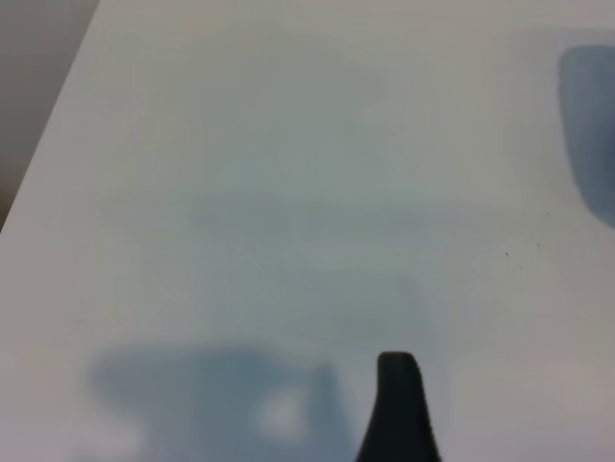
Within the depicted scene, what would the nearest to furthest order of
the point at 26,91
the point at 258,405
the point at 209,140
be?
the point at 258,405 < the point at 209,140 < the point at 26,91

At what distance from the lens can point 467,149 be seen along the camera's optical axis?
352 millimetres

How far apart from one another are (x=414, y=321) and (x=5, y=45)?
0.494 metres

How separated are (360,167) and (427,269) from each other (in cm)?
8.5

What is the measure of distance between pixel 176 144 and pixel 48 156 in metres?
0.087

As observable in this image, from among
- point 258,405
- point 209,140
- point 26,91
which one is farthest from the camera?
point 26,91

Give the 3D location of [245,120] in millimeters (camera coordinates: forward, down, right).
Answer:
(363, -71, -50)

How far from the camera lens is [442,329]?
28.1 centimetres

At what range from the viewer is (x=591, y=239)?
0.316 meters

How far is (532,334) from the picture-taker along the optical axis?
281 millimetres

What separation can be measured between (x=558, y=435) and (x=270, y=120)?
0.263 metres

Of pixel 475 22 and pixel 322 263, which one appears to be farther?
pixel 475 22

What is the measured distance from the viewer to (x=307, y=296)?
291 mm

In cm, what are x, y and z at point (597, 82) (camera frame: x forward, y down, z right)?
(39.0, -10.6, 22.1)

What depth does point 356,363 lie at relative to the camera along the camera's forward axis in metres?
0.271

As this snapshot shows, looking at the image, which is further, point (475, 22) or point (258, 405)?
point (475, 22)

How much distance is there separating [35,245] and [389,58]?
289 mm

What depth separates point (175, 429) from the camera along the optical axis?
252mm

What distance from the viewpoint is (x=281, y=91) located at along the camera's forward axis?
379 millimetres

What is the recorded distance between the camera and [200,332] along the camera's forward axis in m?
0.280

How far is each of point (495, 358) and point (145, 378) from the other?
0.189m

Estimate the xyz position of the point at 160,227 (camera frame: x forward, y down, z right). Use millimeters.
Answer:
(316, 6, -97)
